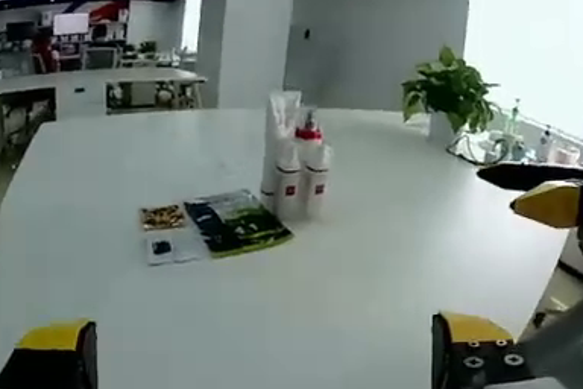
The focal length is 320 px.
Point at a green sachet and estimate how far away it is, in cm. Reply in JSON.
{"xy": [239, 222], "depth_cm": 45.4}
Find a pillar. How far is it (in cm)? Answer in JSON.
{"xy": [248, 3], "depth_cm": 259.2}
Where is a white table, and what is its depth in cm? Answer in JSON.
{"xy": [214, 324], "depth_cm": 28.0}
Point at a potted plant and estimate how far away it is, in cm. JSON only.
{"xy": [450, 88], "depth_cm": 99.3}
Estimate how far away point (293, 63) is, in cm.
375.5
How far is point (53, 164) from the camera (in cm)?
58.8
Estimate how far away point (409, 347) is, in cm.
25.8
